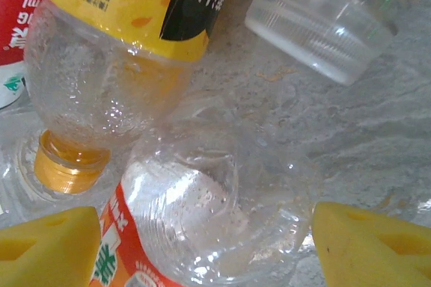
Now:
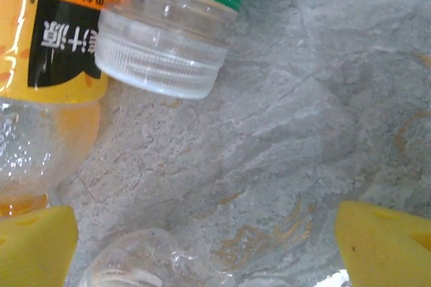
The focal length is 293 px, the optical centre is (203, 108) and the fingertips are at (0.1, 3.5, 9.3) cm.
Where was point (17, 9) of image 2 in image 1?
out of view
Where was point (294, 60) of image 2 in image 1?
[427, 60]
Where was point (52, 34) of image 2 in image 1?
out of view
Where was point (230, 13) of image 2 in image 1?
out of view
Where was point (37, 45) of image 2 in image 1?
out of view
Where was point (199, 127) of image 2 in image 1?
[297, 106]
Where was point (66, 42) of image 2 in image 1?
out of view
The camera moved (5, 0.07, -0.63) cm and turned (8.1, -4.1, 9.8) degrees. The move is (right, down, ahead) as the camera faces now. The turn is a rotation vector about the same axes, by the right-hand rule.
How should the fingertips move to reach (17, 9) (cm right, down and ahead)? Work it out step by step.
In image 1: out of view, so can't triangulate
Depth ~ 9.2 cm
Right of the camera = (x - centre x) * depth / focal length = (17 - 203) * 9.2 / 293 = -5.8 cm
Down from the camera = (y - centre y) * depth / focal length = (9 - 108) * 9.2 / 293 = -3.1 cm
Offset = (right, down, depth) - fingertips = (-5.8, -3.1, 9.2) - (0.1, 3.5, 9.3) = (-5.9, -6.6, -0.1) cm
Between the fingers? no
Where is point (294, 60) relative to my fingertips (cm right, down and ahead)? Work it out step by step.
In image 1: (427, 60)
Lens distortion: small
Corrected for the turn = (427, 60) rotated by (-8.1, 4.1, -9.8) degrees = (448, 60)
Disparity in x = 448 - 294 = 154 px
Pixels from centre = 448 - 203 = 245 px
Depth = (focal length * move right - pixels from centre * move ahead) / disparity = (293 * 5 - 245 * (-0.63)) / 154 = (1465 - (-154.35)) / 154 = 1619.35 / 154 = 10.5 cm
Right of the camera = (x - centre x) * depth / focal length = (294 - 203) * 10.5 / 293 = 3.3 cm
Down from the camera = (y - centre y) * depth / focal length = (60 - 108) * 10.5 / 293 = -1.7 cm
Offset = (right, down, depth) - fingertips = (3.3, -1.7, 10.5) - (0.1, 3.5, 9.3) = (3.2, -5.2, 1.2) cm
Between the fingers? no
